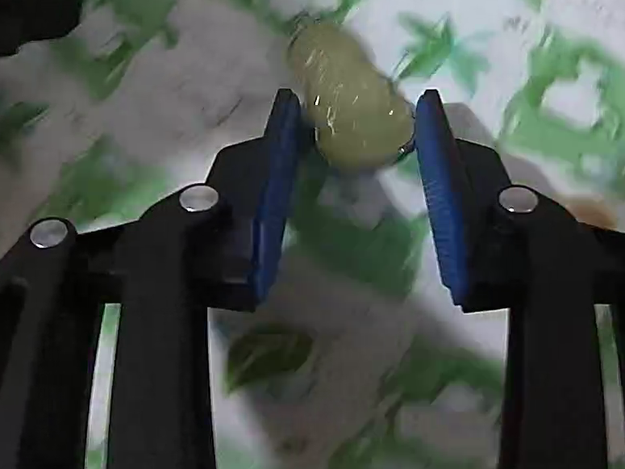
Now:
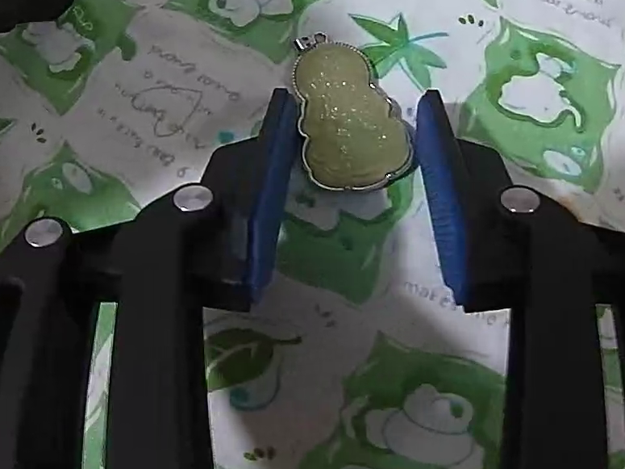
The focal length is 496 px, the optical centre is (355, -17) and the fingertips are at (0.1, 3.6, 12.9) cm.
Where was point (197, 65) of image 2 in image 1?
[242, 58]
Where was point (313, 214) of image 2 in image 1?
[356, 210]
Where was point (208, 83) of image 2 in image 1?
[253, 76]
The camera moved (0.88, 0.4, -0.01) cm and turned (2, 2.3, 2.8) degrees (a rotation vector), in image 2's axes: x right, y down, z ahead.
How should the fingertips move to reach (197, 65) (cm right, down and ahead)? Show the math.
Same point in image 1: (242, 58)
Lens distortion: too large to triangulate
Depth by eye ≈ 13.5 cm
Right of the camera ≈ -4.5 cm
Down from the camera ≈ 2.3 cm
Offset = (right, down, depth) − fingertips = (-4.5, 2.3, 13.5) − (0.1, 3.6, 12.9) = (-4.6, -1.3, 0.6) cm
Would the fingertips close on that exact spot? maybe
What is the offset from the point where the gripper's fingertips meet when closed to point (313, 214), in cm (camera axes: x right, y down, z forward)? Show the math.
Same point in image 1: (356, 210)
Lens distortion: too large to triangulate
Depth by eye ≈ 10.9 cm
Right of the camera ≈ -1.0 cm
Down from the camera ≈ 5.5 cm
Offset = (right, down, depth) − fingertips = (-1.0, 5.5, 10.9) − (0.1, 3.6, 12.9) = (-1.1, 1.9, -2.0) cm
Would the fingertips close on that exact spot? maybe
